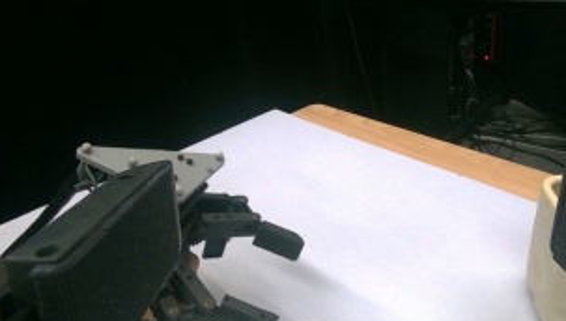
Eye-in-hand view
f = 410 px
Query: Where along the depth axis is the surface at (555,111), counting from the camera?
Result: approx. 1.63 m
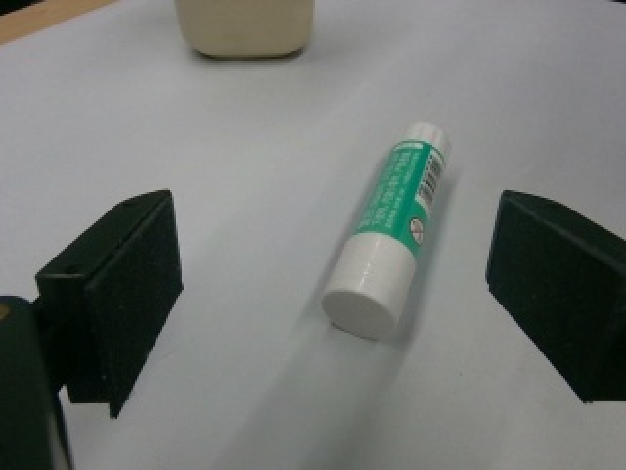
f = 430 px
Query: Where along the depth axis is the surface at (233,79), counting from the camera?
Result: approx. 0.25 m
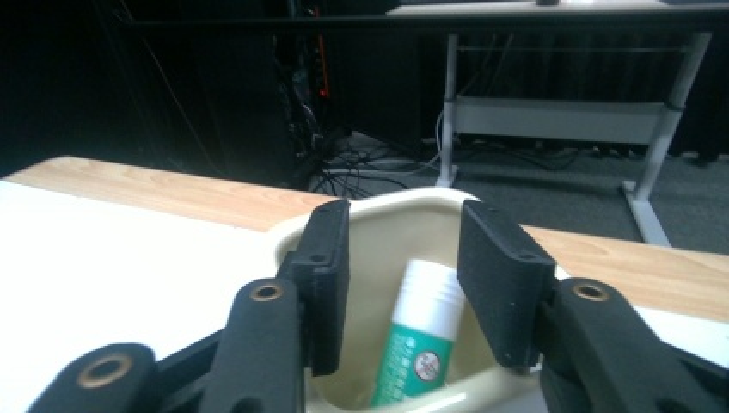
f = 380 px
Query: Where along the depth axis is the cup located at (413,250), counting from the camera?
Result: approx. 0.15 m
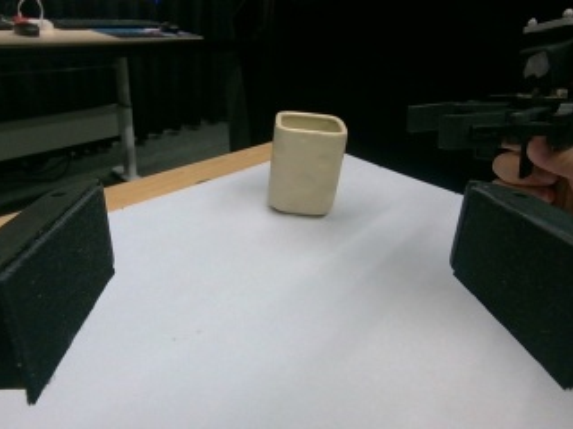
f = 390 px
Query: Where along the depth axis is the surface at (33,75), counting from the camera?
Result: approx. 1.76 m
